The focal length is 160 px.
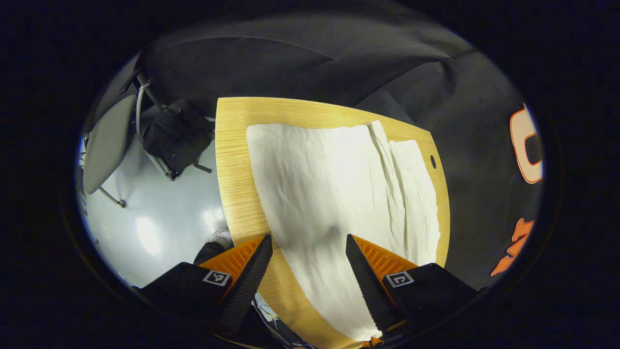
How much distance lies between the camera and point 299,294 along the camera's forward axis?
143mm

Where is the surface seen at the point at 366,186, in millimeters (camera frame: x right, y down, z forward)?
(84, 16, 217)

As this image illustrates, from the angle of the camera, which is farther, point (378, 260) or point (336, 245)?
point (336, 245)

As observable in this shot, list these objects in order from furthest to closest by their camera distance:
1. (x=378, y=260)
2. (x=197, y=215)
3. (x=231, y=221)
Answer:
(x=197, y=215), (x=231, y=221), (x=378, y=260)

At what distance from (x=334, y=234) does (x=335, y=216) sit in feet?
0.085

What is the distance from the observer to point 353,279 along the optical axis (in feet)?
0.541

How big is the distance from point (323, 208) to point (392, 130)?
0.979ft

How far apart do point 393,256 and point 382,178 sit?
0.549 feet

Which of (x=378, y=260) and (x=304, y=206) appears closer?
(x=378, y=260)

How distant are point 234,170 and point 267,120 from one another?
0.265 feet

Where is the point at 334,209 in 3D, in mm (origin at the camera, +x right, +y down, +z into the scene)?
(31, 45, 185)

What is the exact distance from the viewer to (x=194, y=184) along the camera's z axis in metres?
0.686

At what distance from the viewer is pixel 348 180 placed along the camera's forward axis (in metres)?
0.206

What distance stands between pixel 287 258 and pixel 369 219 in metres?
0.129

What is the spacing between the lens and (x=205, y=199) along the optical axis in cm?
69.9

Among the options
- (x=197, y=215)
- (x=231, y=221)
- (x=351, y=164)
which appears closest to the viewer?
(x=231, y=221)

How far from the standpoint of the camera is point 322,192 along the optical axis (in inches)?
7.29

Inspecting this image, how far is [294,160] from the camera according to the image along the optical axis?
6.99 inches

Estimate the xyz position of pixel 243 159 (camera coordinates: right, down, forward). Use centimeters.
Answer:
(-7.1, -2.1, 15.4)

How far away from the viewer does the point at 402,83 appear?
41.7cm

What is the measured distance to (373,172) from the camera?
9.04 inches

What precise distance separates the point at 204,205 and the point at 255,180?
30.03 inches
